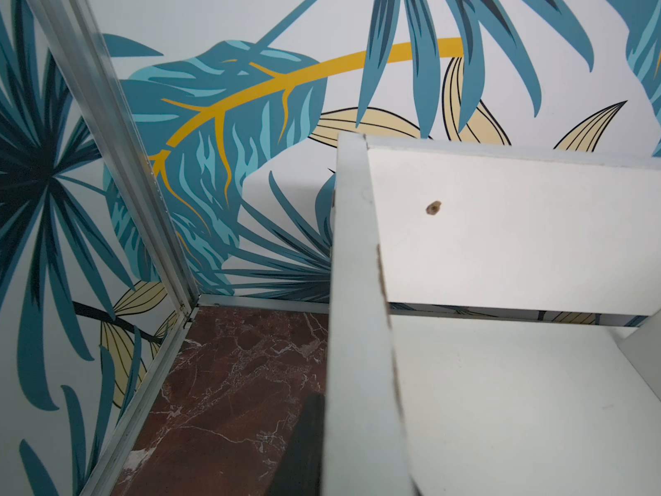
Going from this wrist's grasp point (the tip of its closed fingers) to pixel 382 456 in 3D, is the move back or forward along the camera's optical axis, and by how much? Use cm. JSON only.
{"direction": "back", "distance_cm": 5.5}

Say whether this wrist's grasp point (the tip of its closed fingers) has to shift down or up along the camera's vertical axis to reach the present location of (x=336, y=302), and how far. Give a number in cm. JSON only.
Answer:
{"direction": "up", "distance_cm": 4.0}

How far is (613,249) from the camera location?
129 millimetres

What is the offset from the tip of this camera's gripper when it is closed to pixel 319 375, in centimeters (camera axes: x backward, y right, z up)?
(-31.4, -2.0, -12.5)

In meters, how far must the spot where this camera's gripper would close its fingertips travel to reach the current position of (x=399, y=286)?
0.07

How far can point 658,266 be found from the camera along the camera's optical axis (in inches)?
5.37

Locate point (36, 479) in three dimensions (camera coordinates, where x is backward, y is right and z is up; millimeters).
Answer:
(-294, -298, -221)

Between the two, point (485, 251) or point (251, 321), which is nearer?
point (485, 251)

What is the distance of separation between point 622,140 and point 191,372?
0.63 meters

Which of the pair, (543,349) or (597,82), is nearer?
(543,349)

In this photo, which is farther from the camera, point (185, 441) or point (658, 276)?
point (185, 441)

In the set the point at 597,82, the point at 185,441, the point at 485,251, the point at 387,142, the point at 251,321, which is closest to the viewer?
the point at 387,142

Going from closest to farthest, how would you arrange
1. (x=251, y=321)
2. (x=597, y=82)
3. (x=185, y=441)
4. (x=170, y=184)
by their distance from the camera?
(x=597, y=82), (x=185, y=441), (x=170, y=184), (x=251, y=321)

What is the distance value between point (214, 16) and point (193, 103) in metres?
0.09

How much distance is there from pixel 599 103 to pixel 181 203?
1.765ft

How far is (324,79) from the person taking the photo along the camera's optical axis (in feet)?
0.99

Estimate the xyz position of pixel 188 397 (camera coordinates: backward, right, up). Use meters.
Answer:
(-0.383, -0.192, -0.189)

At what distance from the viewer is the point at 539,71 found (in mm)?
286

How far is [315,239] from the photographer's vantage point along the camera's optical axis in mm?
438

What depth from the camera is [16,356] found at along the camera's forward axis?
0.27m

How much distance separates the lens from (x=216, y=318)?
0.47 metres

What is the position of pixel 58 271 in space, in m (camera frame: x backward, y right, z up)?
(-0.301, -0.284, -0.023)

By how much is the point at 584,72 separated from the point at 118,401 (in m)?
0.69

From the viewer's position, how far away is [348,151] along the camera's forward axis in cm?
9.8

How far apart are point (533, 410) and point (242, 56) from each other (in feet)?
1.22

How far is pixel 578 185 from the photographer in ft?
0.36

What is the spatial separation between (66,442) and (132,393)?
10.2 centimetres
